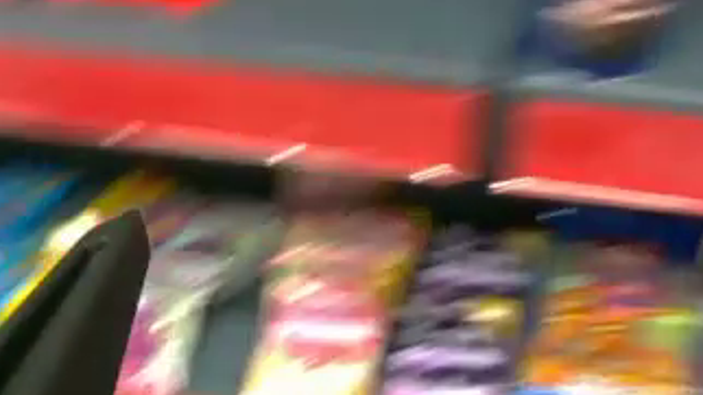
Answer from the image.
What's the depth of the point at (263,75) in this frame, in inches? 13.4 inches
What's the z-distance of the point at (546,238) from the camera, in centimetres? 72.1 centimetres
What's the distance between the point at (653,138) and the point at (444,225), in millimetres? 464 millimetres
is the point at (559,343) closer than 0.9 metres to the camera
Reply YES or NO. YES
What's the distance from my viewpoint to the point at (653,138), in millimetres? 299 millimetres
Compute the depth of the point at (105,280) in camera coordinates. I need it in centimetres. 11.1 centimetres
